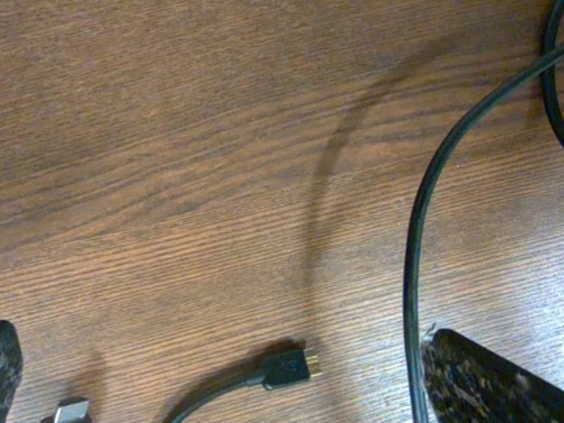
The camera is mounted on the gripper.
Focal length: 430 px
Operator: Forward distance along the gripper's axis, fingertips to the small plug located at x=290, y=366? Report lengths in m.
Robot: 0.072 m.
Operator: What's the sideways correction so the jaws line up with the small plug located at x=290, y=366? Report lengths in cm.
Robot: 2.8 cm right.
